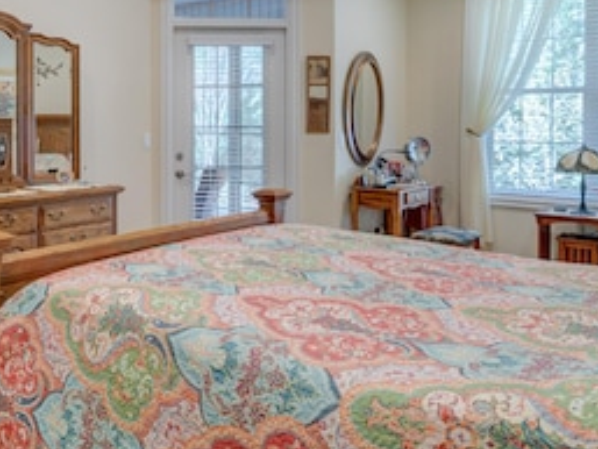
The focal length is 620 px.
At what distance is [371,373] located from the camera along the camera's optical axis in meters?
1.33

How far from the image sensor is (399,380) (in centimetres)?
130

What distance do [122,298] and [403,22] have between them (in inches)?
192

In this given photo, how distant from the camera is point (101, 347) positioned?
1.58 metres

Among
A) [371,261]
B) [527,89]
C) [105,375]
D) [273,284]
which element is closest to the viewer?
[105,375]

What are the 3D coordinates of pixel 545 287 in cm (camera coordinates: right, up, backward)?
(73, -17, -214)

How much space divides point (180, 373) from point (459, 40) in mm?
4885

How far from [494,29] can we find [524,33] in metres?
0.23

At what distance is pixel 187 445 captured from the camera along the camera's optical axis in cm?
147

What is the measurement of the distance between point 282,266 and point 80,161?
2423 mm

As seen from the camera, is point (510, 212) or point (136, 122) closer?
point (136, 122)

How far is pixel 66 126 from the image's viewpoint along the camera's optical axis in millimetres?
3880

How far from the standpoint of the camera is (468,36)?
5.51 meters

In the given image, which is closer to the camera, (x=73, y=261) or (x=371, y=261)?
(x=73, y=261)

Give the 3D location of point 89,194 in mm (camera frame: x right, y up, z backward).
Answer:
(-1266, 179, -3611)

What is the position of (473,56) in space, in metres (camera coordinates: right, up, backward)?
(1.43, 1.45, -5.51)

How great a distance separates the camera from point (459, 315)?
1.80m

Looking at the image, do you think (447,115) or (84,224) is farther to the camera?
(447,115)

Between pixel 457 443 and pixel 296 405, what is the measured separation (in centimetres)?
31

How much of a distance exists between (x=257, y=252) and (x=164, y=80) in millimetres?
2702

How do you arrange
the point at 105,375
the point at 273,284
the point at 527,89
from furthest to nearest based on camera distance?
the point at 527,89 > the point at 273,284 > the point at 105,375

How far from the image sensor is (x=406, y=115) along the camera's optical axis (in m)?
5.98

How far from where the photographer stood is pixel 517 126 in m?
5.55
